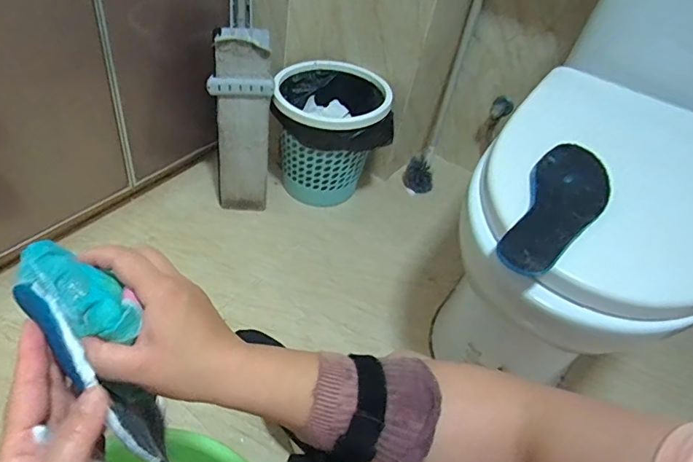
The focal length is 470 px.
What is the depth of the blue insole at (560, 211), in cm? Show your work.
Endpoints: (587, 149), (527, 276)
Actual size ≈ 17.9 cm
Size in the image = sqrt((587 - 527)^2 + (276 - 149)^2) = 140 px
Distance = focal length * actual size / size in the image = 470 * 17.9 / 140 = 60.1 cm
